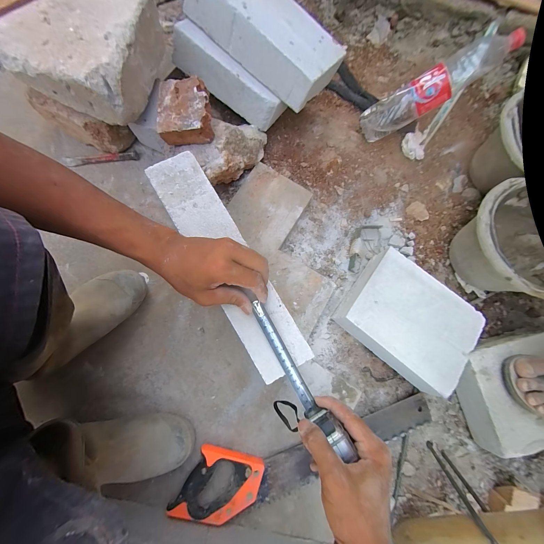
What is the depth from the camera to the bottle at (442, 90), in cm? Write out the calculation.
Edges: (362, 132), (525, 30)
Physical size parallel to the image plane ≈ 45.9 cm
Size in pixels = √((525 − 362)² + (132 − 30)²) = 192 px
Focal length ≈ 240 px
Distance from the camera = focal length × physical size / size in pixels = 240 × 45.9 / 192 = 57.4 cm
